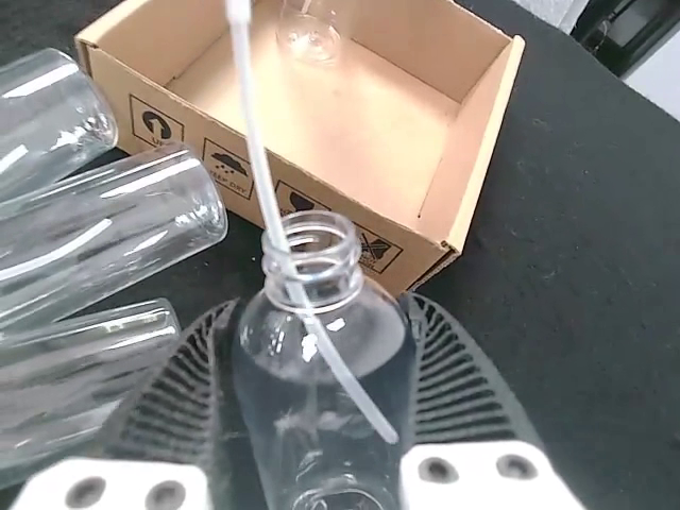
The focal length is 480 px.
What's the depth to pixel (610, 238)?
292 millimeters
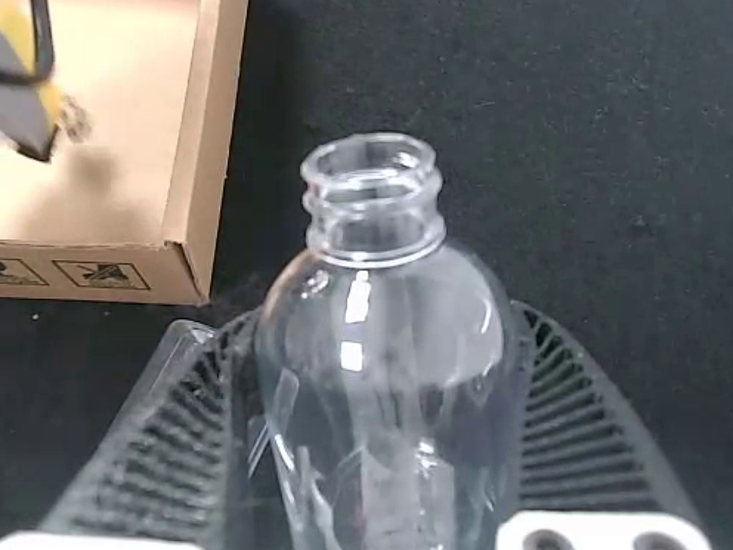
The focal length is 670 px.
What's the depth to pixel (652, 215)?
253 millimeters
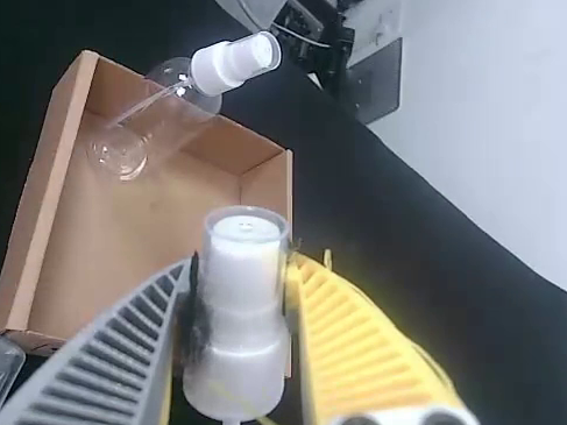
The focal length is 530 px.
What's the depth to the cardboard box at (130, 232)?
330 millimeters
